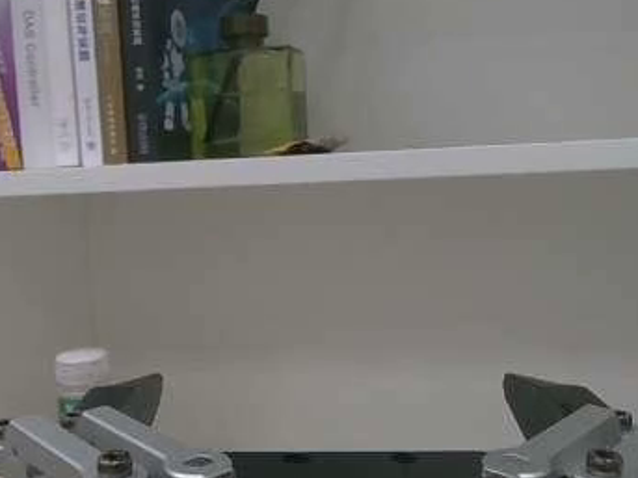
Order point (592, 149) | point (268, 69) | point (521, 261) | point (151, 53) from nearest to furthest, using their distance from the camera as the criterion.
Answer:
point (592, 149) → point (151, 53) → point (268, 69) → point (521, 261)

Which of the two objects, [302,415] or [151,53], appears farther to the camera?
[302,415]

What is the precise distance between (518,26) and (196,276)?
15.48 inches

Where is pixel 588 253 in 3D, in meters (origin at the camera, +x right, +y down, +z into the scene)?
(0.249, 0.013, 0.688)

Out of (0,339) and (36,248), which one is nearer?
(0,339)

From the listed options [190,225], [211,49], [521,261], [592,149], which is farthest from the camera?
[190,225]

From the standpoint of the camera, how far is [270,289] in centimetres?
73.9

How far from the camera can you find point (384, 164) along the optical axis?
468 millimetres

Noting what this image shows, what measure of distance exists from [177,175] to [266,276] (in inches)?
10.33

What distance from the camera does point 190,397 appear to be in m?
0.766

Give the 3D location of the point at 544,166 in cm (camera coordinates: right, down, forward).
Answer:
(13.7, -4.5, 45.4)

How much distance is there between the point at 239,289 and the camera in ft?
2.440

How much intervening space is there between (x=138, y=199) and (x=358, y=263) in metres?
0.234

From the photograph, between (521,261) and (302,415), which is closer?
(521,261)

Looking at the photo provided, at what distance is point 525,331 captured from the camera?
706 mm

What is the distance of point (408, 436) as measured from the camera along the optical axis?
0.735 m

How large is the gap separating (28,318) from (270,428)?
10.45 inches

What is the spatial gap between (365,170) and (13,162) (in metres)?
0.292

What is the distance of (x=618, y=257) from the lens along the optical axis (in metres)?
0.684

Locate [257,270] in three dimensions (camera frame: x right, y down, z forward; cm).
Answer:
(-6.3, 3.1, 73.8)

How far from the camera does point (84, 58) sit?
547mm

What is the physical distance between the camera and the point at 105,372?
555 mm

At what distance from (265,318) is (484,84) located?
312 mm
